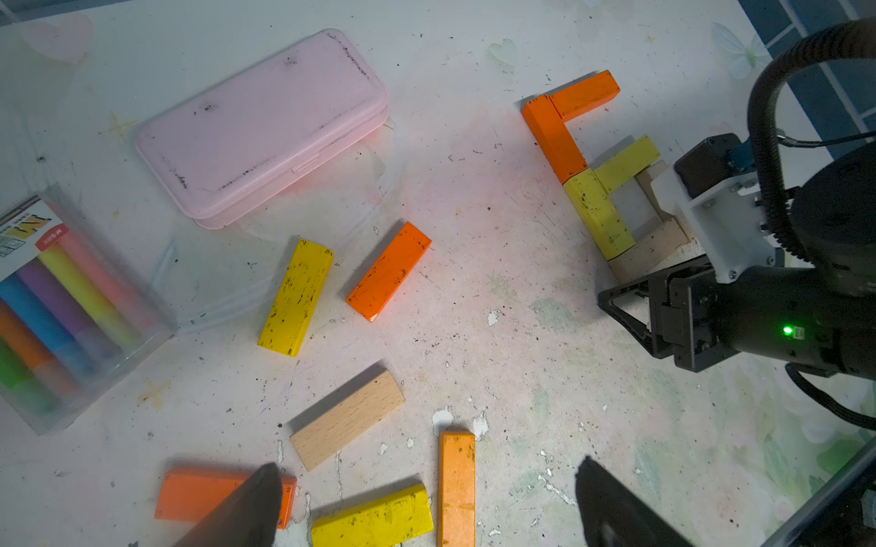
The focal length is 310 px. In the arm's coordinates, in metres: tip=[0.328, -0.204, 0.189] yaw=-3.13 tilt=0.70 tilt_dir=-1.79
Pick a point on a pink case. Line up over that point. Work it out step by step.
Pink case: at (263, 127)
Where the gripper would land: (391, 402)
Offset right in the image ≈ -0.112 m
Offset up in the image ≈ 0.207 m
Image right, in the arm's axes = (cos(yaw), sin(yaw)) = (cos(-3.13), sin(-3.13)) = (-1.000, -0.012)
Image up, in the arm's axes = (-sin(yaw), cos(yaw)) = (0.012, -1.000)
Move = offset right × image right + offset up × image up = -0.112 × (-1.000, -0.012) + 0.207 × (0.012, -1.000) = (0.114, -0.206) m
New position = tip + move = (0.328, -0.204) + (0.114, -0.206) = (0.442, -0.410) m
Distance to move = √(0.114² + (-0.206)²) = 0.235 m
Lined up already (within 0.02 m)? 0.235 ≥ 0.02, so no
